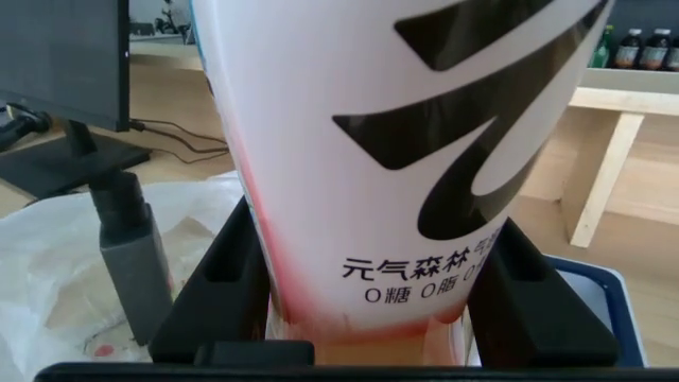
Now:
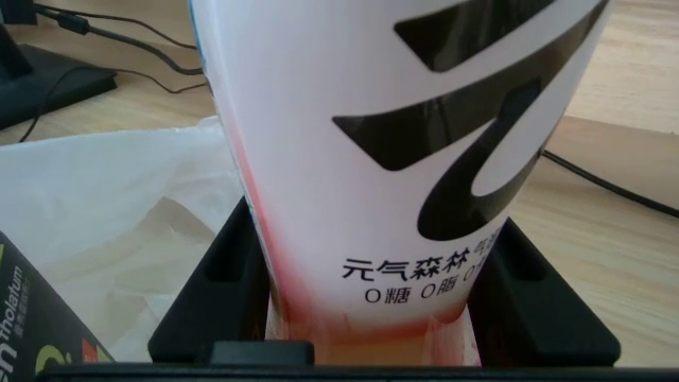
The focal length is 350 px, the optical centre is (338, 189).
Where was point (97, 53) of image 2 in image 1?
[136, 137]
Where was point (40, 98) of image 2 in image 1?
[105, 166]
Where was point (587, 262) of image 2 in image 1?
hidden
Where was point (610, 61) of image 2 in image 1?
hidden
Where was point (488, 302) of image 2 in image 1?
on the gripper
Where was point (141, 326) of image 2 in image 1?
[172, 270]
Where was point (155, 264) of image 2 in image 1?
[178, 247]
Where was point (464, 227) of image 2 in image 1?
on the gripper
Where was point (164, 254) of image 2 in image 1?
[183, 243]
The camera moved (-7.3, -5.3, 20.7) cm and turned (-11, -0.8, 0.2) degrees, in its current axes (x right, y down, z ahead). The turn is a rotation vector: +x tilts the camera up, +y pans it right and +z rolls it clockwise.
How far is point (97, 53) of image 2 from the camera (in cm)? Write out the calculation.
In image 1: (136, 137)
Lens distortion: small
Without the rotation = (136, 137) rotated by (11, 0.8, -0.2) degrees = (133, 67)
Parallax in x = 133 - 97 = 36 px
Pixels from centre = 133 - 338 = -205 px
Depth = (focal length · move right - pixels from centre · move ahead) / parallax = (350 · (-7.3) - (-205) · 20.7) / 36 = (-2555 - (-4243.5)) / 36 = 1688.5 / 36 = 46.9 cm
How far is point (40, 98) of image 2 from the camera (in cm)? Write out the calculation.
In image 1: (105, 166)
Lens distortion: small
Without the rotation = (105, 166) rotated by (11, 0.8, -0.2) degrees = (105, 98)
Parallax in x = 105 - 40 = 65 px
Pixels from centre = 105 - 338 = -233 px
Depth = (focal length · move right - pixels from centre · move ahead) / parallax = (350 · (-7.3) - (-233) · 20.7) / 65 = (-2555 - (-4823.1)) / 65 = 2268.1 / 65 = 34.9 cm
